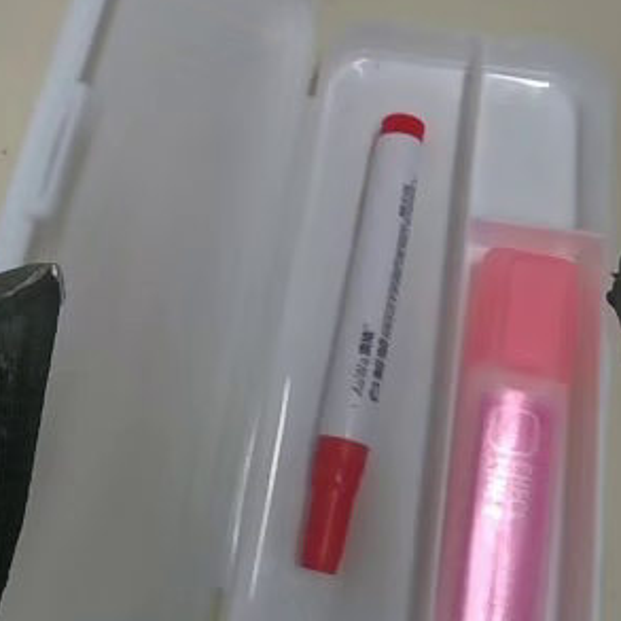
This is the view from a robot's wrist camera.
[INFO] the red marker at (355, 374) width estimate: 1.4 cm.
[INFO] longest side of the red marker at (355, 374): 12.2 cm.
[INFO] the red marker at (355, 374) distance to camera: 20.9 cm.
[INFO] distance the pink highlighter at (501, 520) to the red marker at (355, 374): 4.8 cm.
[INFO] sensor-to-pink highlighter at (501, 520) distance: 19.1 cm.
